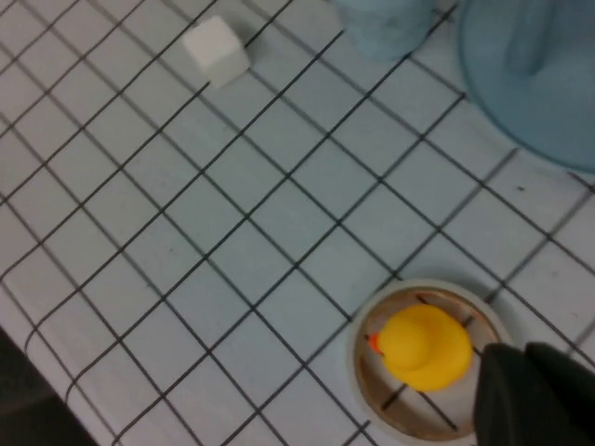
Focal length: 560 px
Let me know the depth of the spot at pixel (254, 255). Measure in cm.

37.8 centimeters

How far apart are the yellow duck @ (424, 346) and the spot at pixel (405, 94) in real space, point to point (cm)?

17.1 centimeters

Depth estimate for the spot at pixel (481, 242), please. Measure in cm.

35.3 centimeters

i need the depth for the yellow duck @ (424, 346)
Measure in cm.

32.1 centimeters

